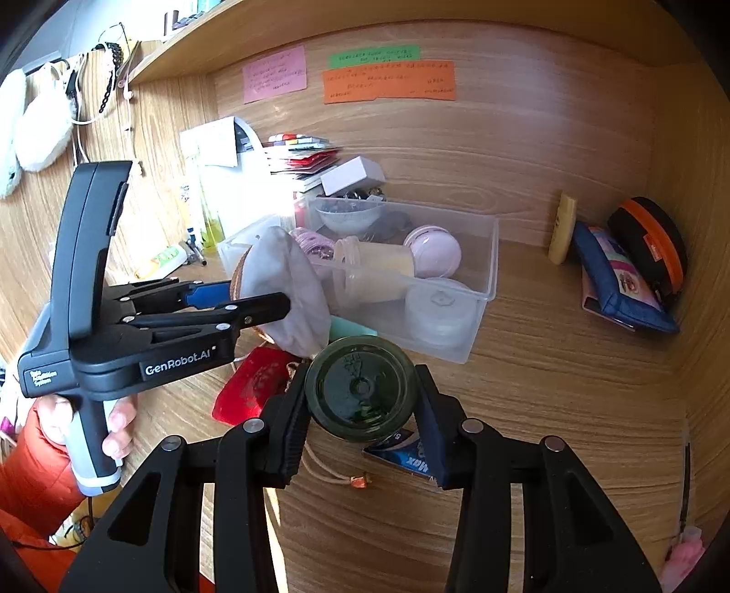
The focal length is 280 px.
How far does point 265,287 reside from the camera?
17.4 cm

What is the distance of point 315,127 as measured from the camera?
1.352 feet

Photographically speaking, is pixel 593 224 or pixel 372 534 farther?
pixel 593 224

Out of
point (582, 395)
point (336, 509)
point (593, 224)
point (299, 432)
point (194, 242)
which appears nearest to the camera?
point (299, 432)

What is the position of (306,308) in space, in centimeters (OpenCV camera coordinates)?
(-3.7, 0.4, 19.1)

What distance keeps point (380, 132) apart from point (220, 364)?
0.406 meters

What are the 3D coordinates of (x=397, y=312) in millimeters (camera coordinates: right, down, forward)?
(28, 7, 216)

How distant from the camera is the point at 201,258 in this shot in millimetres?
412

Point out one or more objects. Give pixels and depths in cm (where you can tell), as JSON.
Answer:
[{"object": "blue packet", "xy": [401, 455], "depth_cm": 15.7}, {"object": "dark green glass bottle", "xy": [363, 387]}, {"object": "bin", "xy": [484, 292]}]

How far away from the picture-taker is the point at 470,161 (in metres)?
0.355

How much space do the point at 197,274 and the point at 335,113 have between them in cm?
34.0

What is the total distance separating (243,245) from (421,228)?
0.597ft

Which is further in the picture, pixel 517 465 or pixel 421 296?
pixel 421 296

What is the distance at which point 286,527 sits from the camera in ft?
0.410

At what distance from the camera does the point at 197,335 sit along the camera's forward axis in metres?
0.111

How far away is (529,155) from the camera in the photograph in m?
0.309

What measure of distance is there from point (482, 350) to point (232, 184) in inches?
16.60

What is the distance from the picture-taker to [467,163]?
1.177ft
